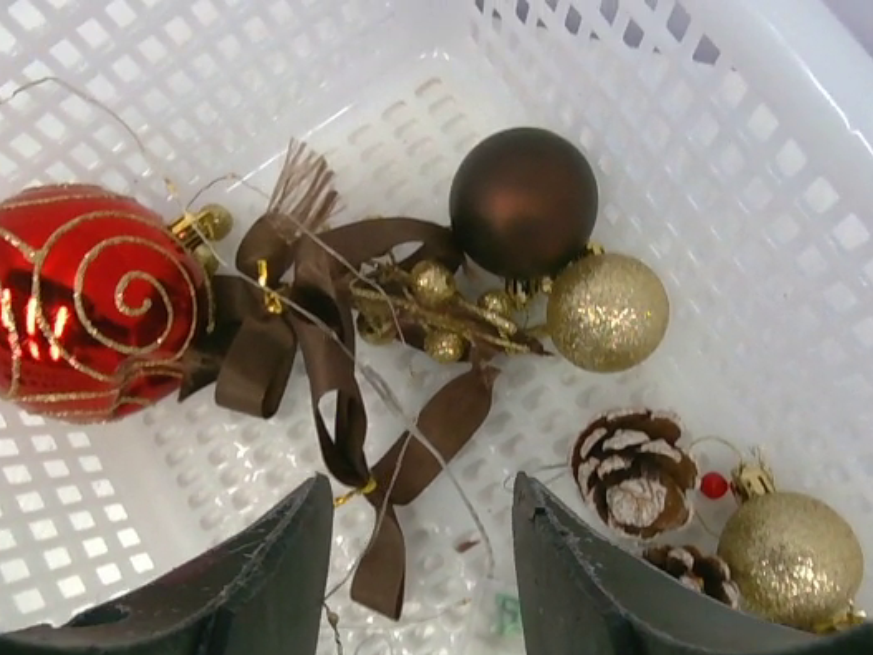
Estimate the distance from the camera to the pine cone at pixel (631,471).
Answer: The pine cone at pixel (631,471) sits about 18.8 centimetres away.
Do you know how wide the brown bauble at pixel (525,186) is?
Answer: That'd be about 4.6 centimetres.
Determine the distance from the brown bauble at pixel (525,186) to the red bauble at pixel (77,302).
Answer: Roughly 13.3 centimetres.
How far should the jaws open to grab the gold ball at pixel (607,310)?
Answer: 3.7 centimetres or so.
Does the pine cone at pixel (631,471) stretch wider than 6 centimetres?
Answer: no
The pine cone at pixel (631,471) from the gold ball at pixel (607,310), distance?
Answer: approx 4.8 centimetres
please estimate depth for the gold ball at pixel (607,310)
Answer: Maybe 19.5 centimetres.
